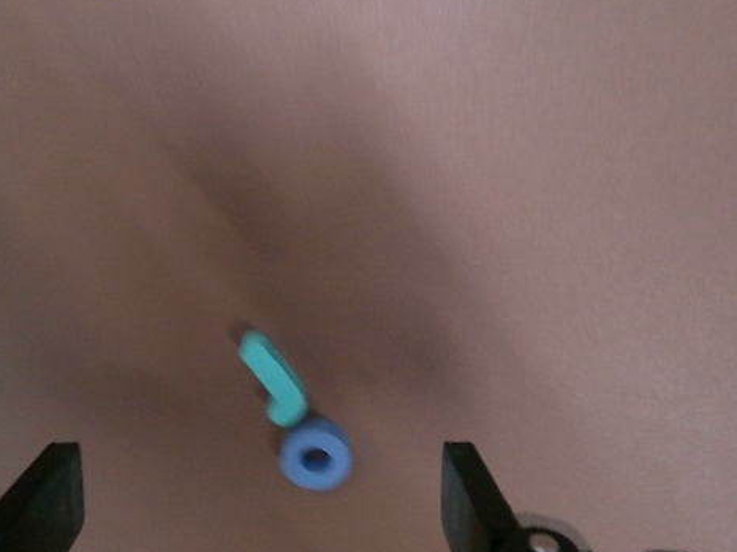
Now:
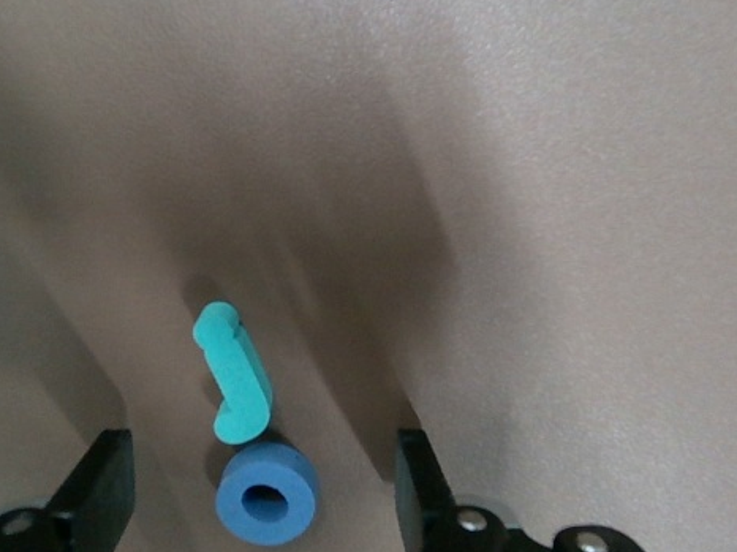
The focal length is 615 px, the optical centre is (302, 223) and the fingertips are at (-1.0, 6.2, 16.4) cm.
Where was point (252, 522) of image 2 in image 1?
[308, 474]
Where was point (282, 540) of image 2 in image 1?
[333, 484]
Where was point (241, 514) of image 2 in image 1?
[299, 469]
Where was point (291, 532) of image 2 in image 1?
[339, 477]
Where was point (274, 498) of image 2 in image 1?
[322, 456]
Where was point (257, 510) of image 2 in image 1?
[310, 465]
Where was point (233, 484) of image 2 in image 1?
[289, 450]
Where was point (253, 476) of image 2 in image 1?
[304, 443]
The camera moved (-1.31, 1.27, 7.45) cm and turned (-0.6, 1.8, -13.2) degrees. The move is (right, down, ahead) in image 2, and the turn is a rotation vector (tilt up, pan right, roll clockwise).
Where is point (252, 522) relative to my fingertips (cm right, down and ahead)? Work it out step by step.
Match in image 1: (308, 474)
Lens distortion: small
Without the rotation = (308, 474) rotated by (0.6, -1.8, 13.2) degrees = (232, 460)
Shift in y = 460 − 522 = -62 px
Pixels from centre = 460 − 223 = 237 px
Depth = (focal length × move down − pixels from centre × move ahead) / shift = (615 × 1.27 − 237 × 7.45) / (-62) = (781.05 − 1765.65) / (-62) = -984.6 / (-62) = 15.9 cm
Right of the camera = (x − centre x) × depth / focal length = (252 − 302) × 15.9 / 615 = -1.3 cm
Down from the camera = (y − centre y) × depth / focal length = (522 − 223) × 15.9 / 615 = 7.7 cm
Offset = (right, down, depth) − fingertips = (-1.3, 7.7, 15.9) − (-1.0, 6.2, 16.4) = (-0.3, 1.5, -0.5) cm
Would closing now pinch that exact spot? maybe
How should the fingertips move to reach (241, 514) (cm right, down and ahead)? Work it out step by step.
Match in image 1: (299, 469)
Lens distortion: small
Without the rotation = (299, 469) rotated by (0.6, -1.8, 13.2) degrees = (225, 453)
Shift in y = 453 − 514 = -61 px
Pixels from centre = 453 − 223 = 230 px
Depth = (focal length × move down − pixels from centre × move ahead) / shift = (615 × 1.27 − 230 × 7.45) / (-61) = (781.05 − 1713.5) / (-61) = -932.45 / (-61) = 15.3 cm
Right of the camera = (x − centre x) × depth / focal length = (241 − 302) × 15.3 / 615 = -1.5 cm
Down from the camera = (y − centre y) × depth / focal length = (514 − 223) × 15.3 / 615 = 7.2 cm
Offset = (right, down, depth) − fingertips = (-1.5, 7.2, 15.3) − (-1.0, 6.2, 16.4) = (-0.5, 1.0, -1.1) cm
Would closing now pinch that exact spot? yes
